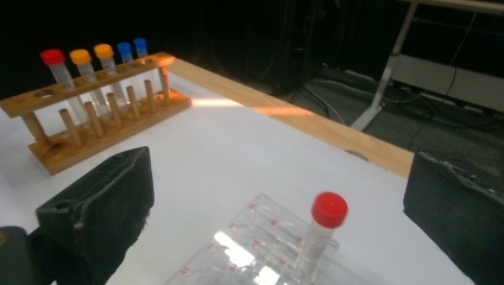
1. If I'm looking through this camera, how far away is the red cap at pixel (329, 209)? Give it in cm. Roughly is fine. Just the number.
15
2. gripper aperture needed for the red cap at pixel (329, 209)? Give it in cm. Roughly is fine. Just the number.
2
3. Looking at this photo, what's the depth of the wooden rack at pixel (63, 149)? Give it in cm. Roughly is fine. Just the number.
35
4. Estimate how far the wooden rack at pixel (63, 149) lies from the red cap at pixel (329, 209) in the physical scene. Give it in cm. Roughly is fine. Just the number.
36
